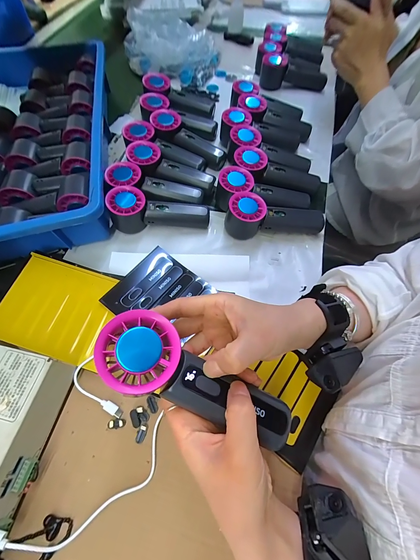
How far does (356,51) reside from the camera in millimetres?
426

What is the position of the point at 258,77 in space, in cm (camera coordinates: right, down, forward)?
(12.0, -49.6, 61.3)

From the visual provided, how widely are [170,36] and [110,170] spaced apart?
1.635 feet

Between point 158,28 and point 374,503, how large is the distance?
35.15 inches

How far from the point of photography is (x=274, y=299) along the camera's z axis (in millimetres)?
371

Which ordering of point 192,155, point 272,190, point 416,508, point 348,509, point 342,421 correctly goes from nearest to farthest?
point 416,508, point 348,509, point 342,421, point 272,190, point 192,155

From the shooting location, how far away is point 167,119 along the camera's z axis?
47.0 cm

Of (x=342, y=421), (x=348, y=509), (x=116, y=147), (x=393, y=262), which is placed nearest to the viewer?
(x=348, y=509)

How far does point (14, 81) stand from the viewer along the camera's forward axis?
0.60 metres

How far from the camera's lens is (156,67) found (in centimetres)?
62.0

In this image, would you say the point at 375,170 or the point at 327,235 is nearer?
the point at 375,170

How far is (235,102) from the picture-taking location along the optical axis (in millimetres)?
500

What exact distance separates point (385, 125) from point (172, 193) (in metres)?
0.38

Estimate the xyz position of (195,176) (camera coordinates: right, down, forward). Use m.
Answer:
(-0.025, -0.179, 0.433)

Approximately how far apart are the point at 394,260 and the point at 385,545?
0.28 meters

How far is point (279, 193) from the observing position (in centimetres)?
40.8

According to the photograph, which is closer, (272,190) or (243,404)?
(243,404)

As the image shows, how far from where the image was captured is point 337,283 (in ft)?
1.00

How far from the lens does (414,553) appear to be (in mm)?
159

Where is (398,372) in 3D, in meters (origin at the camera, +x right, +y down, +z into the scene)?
(0.160, 0.079, 0.213)

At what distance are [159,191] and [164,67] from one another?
1.502ft

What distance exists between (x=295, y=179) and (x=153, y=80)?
386mm

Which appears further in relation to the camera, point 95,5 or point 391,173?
point 95,5
